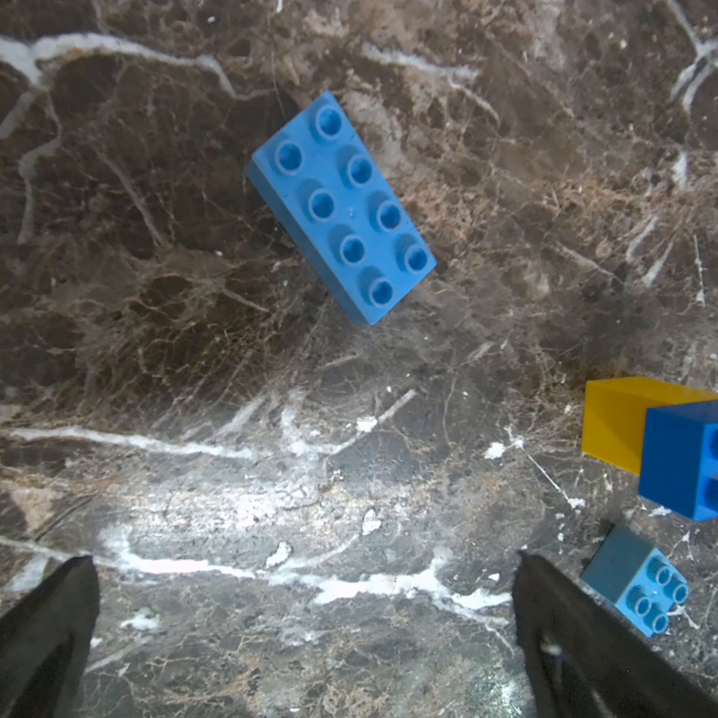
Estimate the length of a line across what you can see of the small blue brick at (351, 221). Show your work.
True span ≈ 6.3 cm
Opposite edges: (284, 127), (404, 295)
Apparent span = √((404 - 284)² + (295 - 127)²) = 206 px
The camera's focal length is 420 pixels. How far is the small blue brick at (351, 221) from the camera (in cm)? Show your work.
Depth = focal length · true span / apparent span = 420 · 6.3 / 206 = 12.8 cm
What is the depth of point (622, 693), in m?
0.064
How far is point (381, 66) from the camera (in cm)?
15.0
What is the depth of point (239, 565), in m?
0.160
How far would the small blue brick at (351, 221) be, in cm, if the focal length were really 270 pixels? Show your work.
Depth = focal length · true span / apparent span = 270 · 6.3 / 206 = 8.3 cm
